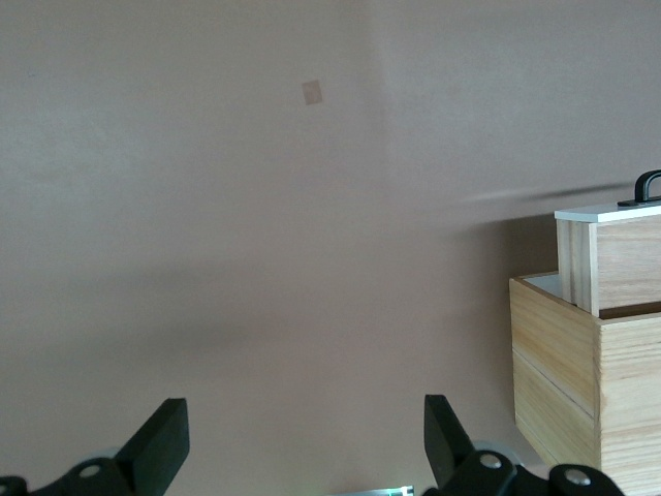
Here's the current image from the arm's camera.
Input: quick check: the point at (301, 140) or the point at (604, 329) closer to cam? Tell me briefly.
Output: That would be the point at (604, 329).
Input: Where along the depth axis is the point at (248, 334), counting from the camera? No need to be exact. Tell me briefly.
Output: Roughly 60 centimeters.
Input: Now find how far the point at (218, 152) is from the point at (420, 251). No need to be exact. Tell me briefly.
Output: My estimate is 32 centimeters.
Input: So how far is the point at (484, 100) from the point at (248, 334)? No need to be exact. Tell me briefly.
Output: Straight line: 48 centimeters.
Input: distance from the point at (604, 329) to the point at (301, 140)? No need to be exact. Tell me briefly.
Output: They're about 43 centimeters apart.
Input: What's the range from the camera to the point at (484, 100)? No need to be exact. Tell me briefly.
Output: About 55 centimeters.
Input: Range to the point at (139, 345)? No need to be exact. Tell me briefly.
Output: Around 60 centimeters.
